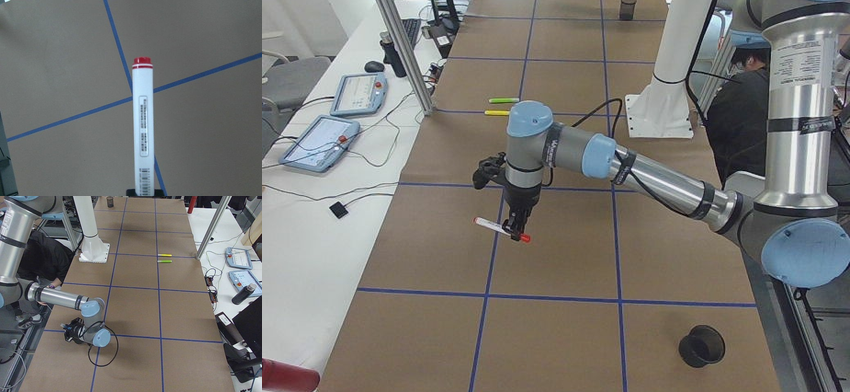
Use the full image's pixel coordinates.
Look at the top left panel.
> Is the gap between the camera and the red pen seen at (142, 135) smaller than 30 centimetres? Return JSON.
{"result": true}
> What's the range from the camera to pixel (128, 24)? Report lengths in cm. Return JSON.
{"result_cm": 47.2}
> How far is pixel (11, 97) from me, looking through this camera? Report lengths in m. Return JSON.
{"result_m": 0.552}
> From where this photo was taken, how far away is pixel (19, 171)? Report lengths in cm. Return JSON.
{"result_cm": 53.6}
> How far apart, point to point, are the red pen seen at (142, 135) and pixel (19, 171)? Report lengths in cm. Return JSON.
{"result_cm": 55.1}
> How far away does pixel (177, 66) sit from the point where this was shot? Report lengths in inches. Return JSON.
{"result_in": 17.3}
